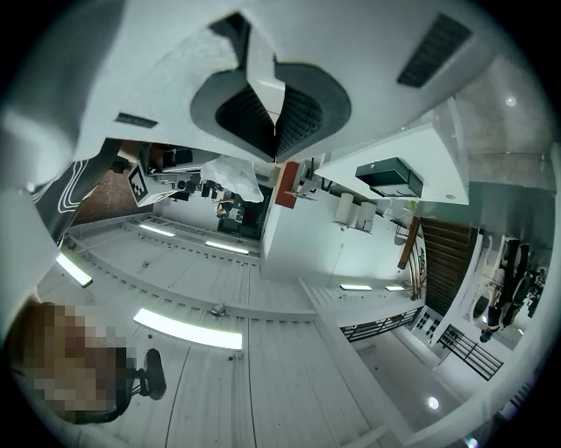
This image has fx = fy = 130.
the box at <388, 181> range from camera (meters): 0.52
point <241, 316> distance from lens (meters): 1.83
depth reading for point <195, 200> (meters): 4.28
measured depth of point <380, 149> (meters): 0.38
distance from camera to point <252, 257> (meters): 3.86
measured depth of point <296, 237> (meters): 3.16
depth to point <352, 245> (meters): 3.35
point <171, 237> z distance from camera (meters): 3.39
